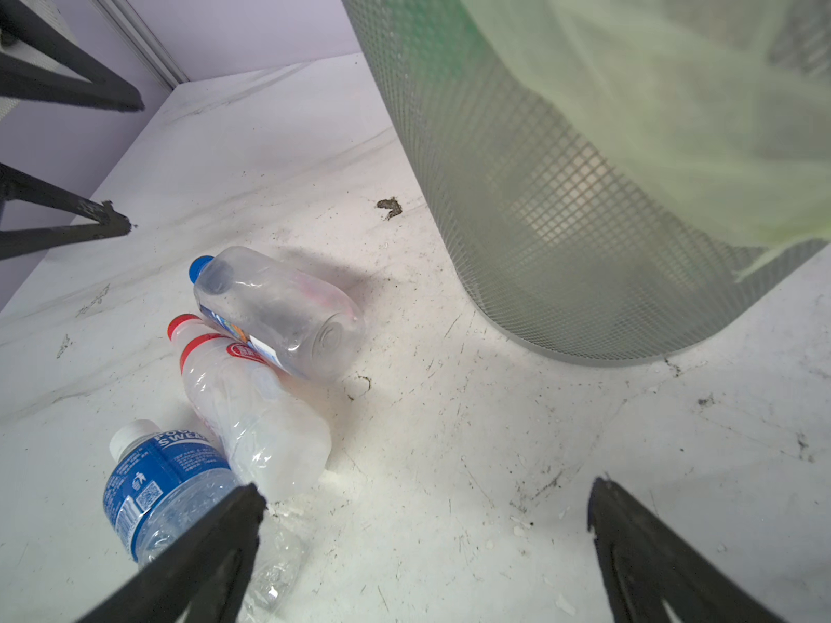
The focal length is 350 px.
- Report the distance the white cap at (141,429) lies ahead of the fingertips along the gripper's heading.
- 122 millimeters from the fingertips.
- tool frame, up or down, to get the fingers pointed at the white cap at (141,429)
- It's down.
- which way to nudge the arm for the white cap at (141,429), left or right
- Confirmed: left.
